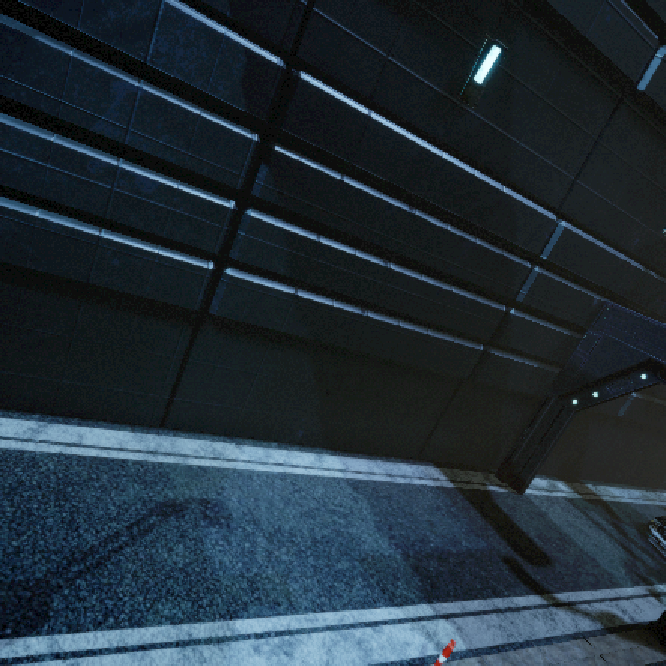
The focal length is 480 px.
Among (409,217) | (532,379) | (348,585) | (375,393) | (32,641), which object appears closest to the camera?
(32,641)

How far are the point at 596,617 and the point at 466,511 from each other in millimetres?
2695

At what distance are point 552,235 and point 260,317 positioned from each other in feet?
19.9

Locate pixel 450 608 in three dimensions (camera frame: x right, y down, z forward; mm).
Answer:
(1726, 4100, 7052)

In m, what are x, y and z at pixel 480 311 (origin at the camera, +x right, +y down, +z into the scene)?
(2.88, -0.38, 9.75)

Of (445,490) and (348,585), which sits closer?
(348,585)

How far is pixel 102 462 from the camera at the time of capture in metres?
6.72

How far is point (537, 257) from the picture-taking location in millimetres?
10012

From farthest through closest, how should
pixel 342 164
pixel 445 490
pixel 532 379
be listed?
pixel 532 379 > pixel 445 490 > pixel 342 164

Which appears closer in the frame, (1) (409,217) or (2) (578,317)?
(1) (409,217)

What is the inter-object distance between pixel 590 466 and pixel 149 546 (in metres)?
13.5

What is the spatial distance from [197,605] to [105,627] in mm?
1021

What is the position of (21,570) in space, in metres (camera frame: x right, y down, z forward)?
(-3.26, 2.49, 4.72)

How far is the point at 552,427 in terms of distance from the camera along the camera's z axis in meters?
11.7

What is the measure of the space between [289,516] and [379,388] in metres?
3.37

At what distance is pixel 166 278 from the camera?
6.83m

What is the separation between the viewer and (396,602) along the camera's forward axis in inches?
263

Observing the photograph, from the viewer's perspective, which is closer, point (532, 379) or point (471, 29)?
point (471, 29)

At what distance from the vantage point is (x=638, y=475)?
53.7ft

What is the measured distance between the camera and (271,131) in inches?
270

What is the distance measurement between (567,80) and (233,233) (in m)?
6.23

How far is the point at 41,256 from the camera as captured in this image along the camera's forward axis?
6020mm

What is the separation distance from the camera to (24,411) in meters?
7.01
